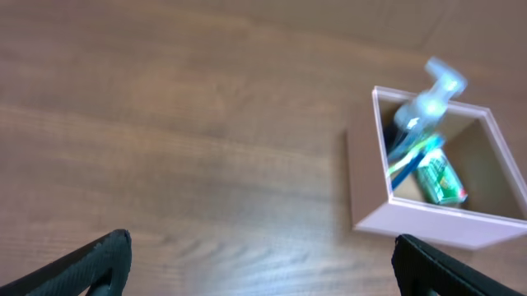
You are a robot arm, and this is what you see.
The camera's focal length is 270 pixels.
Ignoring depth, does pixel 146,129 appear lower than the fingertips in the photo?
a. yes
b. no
b

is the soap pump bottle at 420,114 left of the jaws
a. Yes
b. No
b

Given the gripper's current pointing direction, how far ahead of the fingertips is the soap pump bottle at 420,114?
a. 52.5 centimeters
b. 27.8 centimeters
b

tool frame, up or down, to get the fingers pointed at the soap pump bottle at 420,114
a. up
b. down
b

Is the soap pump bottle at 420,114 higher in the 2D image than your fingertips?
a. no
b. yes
b

